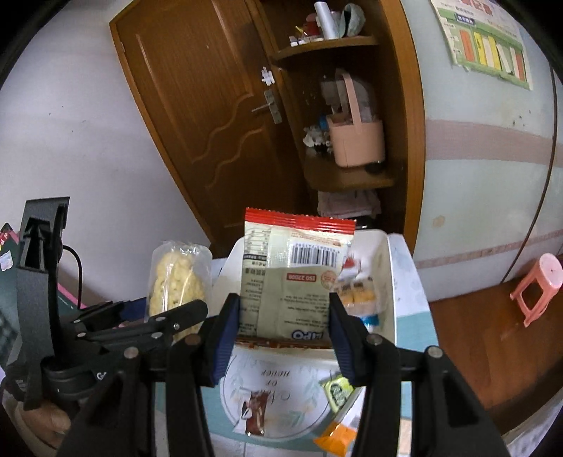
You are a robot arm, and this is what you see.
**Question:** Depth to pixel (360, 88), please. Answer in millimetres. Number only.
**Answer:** 478

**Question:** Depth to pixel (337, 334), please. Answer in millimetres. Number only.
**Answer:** 93

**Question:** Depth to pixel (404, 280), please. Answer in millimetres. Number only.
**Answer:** 369

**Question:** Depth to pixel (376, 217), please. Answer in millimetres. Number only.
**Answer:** 883

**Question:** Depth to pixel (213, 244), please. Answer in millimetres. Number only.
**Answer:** 1674

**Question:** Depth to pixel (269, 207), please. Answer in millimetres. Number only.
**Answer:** 1393

